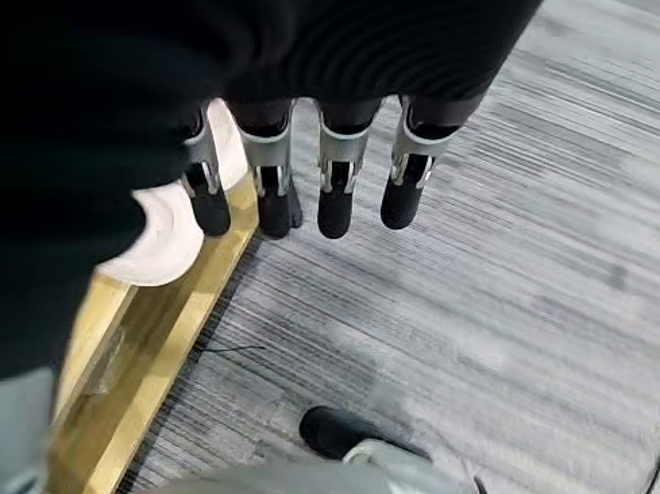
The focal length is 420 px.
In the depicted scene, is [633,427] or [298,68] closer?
[298,68]

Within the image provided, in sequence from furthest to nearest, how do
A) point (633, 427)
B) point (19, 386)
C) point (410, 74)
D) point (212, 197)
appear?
1. point (633, 427)
2. point (212, 197)
3. point (410, 74)
4. point (19, 386)

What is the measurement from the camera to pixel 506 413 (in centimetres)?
59.9

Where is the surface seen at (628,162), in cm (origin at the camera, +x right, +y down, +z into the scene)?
(49.7, -13.7, 76.0)

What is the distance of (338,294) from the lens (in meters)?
0.66

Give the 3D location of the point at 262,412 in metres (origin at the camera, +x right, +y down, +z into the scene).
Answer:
(-0.099, 0.242, 0.598)

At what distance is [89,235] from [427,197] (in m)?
0.70

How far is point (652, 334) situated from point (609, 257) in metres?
0.13

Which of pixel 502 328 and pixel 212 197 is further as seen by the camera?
pixel 502 328

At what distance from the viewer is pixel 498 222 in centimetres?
70.9

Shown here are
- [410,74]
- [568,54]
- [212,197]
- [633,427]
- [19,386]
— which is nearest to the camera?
[19,386]

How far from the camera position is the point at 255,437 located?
1.924 ft

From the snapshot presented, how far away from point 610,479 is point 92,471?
684 mm

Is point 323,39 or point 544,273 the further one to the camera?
point 544,273

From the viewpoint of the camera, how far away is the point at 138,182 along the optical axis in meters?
0.06

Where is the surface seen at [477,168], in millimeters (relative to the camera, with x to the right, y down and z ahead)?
(244, -129, 745)

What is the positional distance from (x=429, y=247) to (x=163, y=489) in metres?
0.61

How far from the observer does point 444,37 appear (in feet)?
0.23

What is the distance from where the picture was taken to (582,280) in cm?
67.4

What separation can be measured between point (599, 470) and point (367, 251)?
44.4 cm

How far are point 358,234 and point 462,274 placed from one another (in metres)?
0.17

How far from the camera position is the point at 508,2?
0.221ft

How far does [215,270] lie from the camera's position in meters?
0.60
